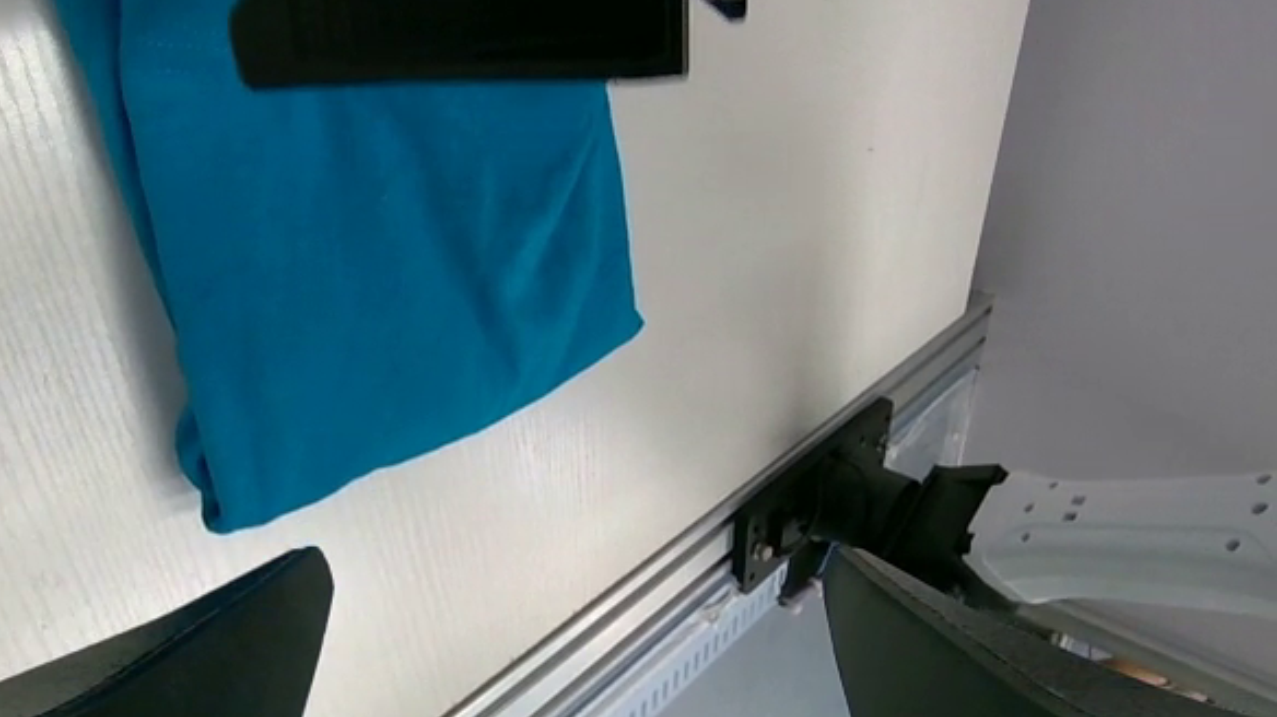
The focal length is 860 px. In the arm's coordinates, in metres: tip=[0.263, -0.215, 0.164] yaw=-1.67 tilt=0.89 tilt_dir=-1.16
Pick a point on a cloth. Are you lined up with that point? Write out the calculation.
Cloth: pixel (390, 263)
Going straight down, the gripper lands at: (216, 367)
Error right in the picture ≈ 0.058 m
Error up in the picture ≈ 0.017 m
Picture right, in the arm's axes = (cos(yaw), sin(yaw)) = (cos(-1.67), sin(-1.67)) = (-0.099, -0.995)
Picture up, in the arm's axes = (-sin(yaw), cos(yaw)) = (0.995, -0.099)
Move = error right × picture right + error up × picture up = 0.058 × (-0.099, -0.995) + 0.017 × (0.995, -0.099) = (0.011, -0.059) m
Goal = tip + move = (0.263, -0.215) + (0.011, -0.059) = (0.274, -0.274) m
Distance to move = √(0.011² + (-0.059)²) = 0.060 m
Lined up (within 0.02 m)? 0.060 ≥ 0.02, so no
